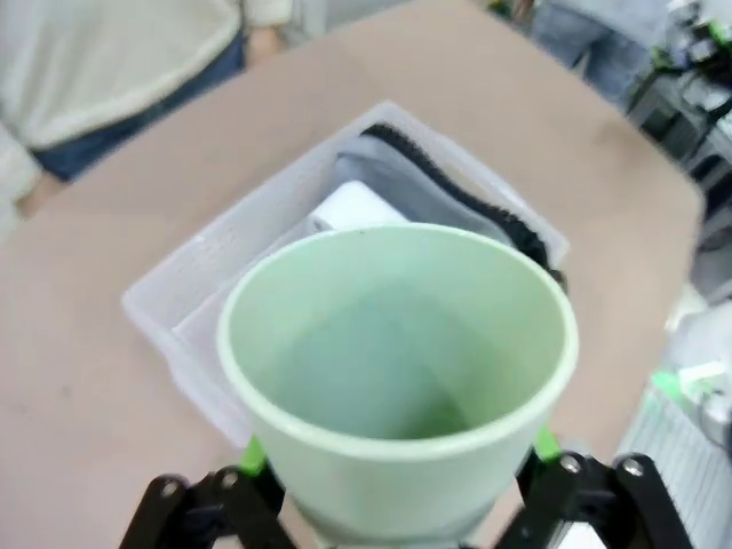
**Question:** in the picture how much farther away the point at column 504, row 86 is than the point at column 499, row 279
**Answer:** 43.3 cm

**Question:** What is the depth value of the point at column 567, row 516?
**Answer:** 7.7 cm

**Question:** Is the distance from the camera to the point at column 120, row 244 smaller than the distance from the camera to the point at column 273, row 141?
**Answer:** Yes

